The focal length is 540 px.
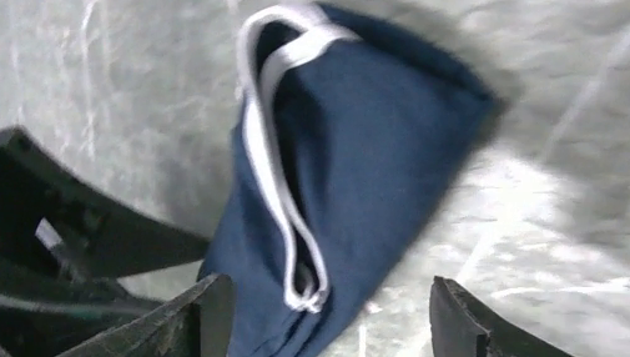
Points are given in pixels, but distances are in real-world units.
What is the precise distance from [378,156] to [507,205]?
45 millimetres

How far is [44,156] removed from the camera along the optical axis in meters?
0.290

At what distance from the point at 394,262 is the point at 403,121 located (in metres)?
0.058

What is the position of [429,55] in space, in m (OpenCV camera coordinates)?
(0.036, -0.038, 0.169)

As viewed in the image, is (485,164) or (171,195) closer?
(485,164)

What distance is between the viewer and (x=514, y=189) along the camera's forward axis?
0.163 meters

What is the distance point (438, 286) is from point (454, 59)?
0.073 meters

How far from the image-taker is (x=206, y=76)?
0.272m

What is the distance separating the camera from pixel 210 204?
310 millimetres

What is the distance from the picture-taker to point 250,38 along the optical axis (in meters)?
0.202

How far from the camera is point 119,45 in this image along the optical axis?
331 millimetres

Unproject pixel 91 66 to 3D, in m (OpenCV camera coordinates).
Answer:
(-0.145, -0.072, 0.370)

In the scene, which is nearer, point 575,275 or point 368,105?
point 575,275

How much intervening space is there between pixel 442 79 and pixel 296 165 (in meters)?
0.073

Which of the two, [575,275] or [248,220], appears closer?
[575,275]

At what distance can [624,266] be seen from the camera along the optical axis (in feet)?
0.473

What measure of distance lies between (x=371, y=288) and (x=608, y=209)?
96mm

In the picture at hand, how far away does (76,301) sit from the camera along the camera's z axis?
25.0 cm

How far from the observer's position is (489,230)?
0.573ft

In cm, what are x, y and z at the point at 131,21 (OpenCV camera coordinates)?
(-10.0, -8.5, 31.0)

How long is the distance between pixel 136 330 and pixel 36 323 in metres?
0.186

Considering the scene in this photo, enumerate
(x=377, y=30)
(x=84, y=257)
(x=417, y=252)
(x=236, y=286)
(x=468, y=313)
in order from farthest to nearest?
(x=84, y=257), (x=236, y=286), (x=417, y=252), (x=377, y=30), (x=468, y=313)

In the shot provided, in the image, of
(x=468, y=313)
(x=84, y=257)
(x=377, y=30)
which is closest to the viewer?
(x=468, y=313)
